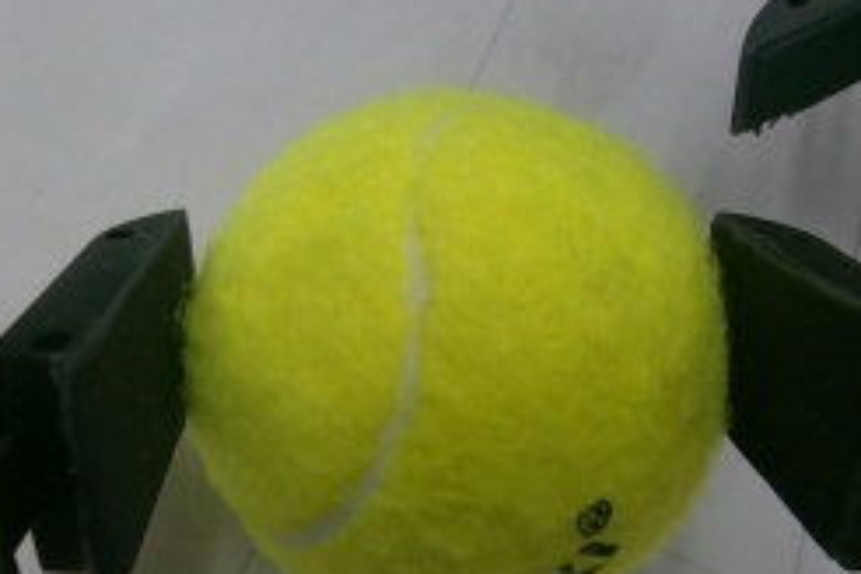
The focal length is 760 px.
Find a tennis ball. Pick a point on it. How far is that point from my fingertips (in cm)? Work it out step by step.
Where the fingertips would meet: at (432, 296), depth ≈ 10.8 cm
Tennis ball: at (453, 320), depth ≈ 6.4 cm
Ahead = object depth - fingertip depth = 6.4 - 10.8 = -4.4 cm
Right of the fingertips ≈ 0.0 cm
Down from the fingertips ≈ 0.4 cm
Straight-line distance = √(ahead² + right² + down²) = √((-4.4)² + 0.0² + 0.4²) = 4.4 cm
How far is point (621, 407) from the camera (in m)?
0.066
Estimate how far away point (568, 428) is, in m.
0.065
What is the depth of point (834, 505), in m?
0.083
